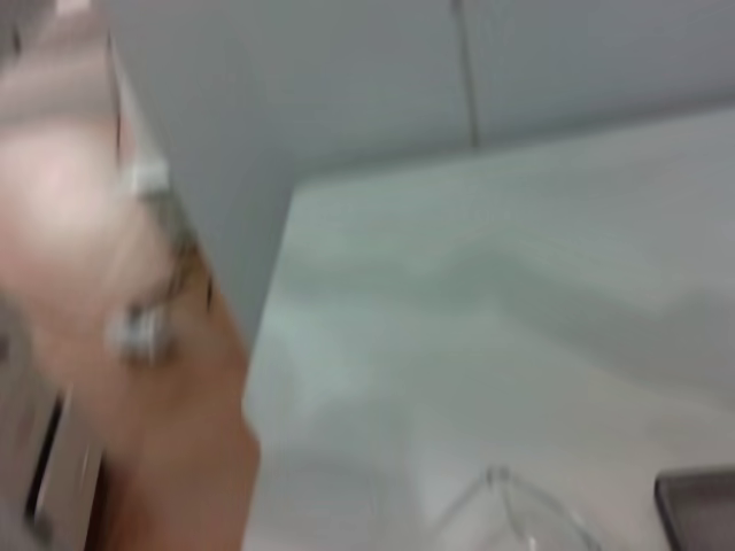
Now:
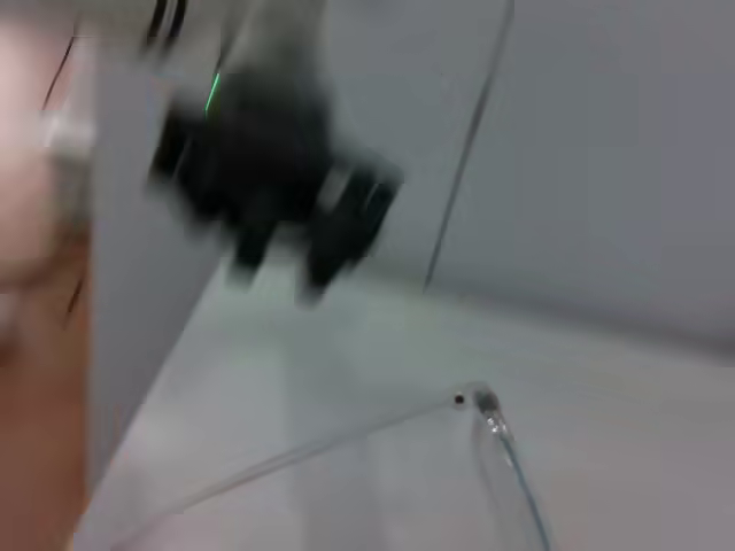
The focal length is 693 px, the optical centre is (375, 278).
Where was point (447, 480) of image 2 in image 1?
[528, 316]
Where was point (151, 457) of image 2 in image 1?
[287, 377]
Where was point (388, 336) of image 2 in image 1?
[448, 232]
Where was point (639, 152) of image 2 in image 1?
out of view
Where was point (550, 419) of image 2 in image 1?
[610, 241]
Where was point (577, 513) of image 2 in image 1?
[651, 301]
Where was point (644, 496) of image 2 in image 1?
[713, 269]
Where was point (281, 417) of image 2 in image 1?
[377, 318]
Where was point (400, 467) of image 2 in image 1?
[486, 320]
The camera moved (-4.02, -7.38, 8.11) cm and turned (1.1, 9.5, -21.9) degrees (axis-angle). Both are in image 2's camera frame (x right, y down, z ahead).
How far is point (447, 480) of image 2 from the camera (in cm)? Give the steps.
In image 1: (528, 316)
Lens distortion: small
With the camera's turn undone = (528, 316) rotated by (-1.1, -9.5, 21.9) degrees = (387, 360)
Disparity in y = 360 - 480 = -120 px
Pixels from centre = 360 - 278 = 82 px
Depth = (focal length × move down - pixels from centre × move ahead) / disparity = (693 × (-7.38) - 82 × 8.11) / (-120) = (-5114.34 - 665.02) / (-120) = -5779.36 / (-120) = 48.2 cm
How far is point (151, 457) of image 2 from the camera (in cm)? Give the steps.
In image 1: (287, 377)
Lens distortion: small
With the camera's turn undone = (287, 377) rotated by (-1.1, -9.5, 21.9) degrees = (134, 330)
Disparity in y = 330 - 457 = -127 px
Pixels from centre = 330 - 278 = 52 px
Depth = (focal length × move down - pixels from centre × move ahead) / disparity = (693 × (-7.38) - 52 × 8.11) / (-127) = (-5114.34 - 421.72) / (-127) = -5536.06 / (-127) = 43.6 cm
